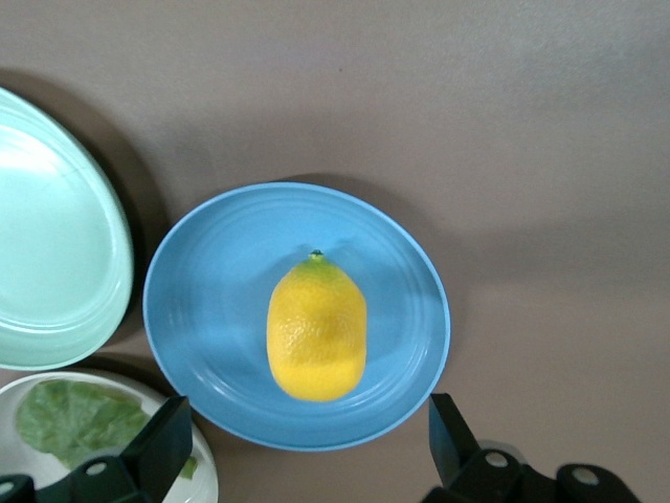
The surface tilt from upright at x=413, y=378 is 65 deg.
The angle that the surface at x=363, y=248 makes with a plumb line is 77 deg.
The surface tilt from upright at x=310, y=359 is 80 deg.
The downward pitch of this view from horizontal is 68 deg.
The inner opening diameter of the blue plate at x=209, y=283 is 19.2 centimeters.
